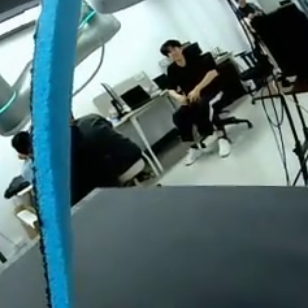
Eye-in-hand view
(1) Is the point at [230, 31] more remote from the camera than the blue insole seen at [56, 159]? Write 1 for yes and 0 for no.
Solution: 1
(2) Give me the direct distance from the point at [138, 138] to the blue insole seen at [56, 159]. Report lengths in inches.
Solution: 138.0 in
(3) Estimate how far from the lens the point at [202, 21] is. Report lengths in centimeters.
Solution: 466.9 cm
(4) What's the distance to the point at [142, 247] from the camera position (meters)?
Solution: 0.494 m
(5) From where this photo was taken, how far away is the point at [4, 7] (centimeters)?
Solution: 274.9 cm
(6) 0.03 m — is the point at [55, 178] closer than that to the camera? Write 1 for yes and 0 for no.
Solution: 0
